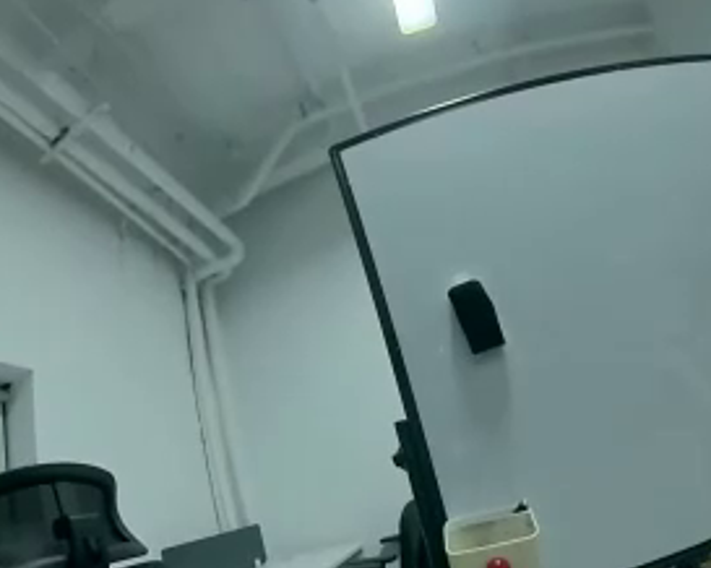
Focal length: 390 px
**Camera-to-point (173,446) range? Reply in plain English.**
The camera sees point (173,446) at a depth of 1.98 meters.

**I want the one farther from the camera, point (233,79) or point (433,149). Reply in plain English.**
Out of point (233,79) and point (433,149), the one further from the camera is point (233,79).

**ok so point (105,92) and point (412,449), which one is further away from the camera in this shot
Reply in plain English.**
Of the two, point (105,92) and point (412,449), the farther is point (105,92).

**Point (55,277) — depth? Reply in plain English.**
Point (55,277) appears at a camera distance of 1.70 meters.

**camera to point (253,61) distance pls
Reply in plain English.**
The estimated depth of point (253,61) from the camera is 2.54 meters.

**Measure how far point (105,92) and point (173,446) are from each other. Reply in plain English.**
From point (105,92) to point (173,446) it is 2.25 meters.

